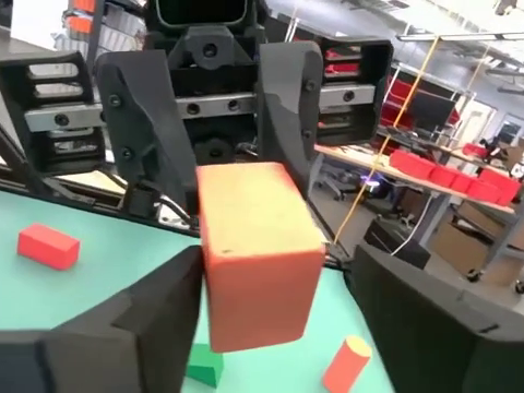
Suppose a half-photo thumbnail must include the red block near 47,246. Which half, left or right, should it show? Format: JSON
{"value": "left"}
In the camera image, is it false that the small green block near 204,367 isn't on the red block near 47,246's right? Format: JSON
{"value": "yes"}
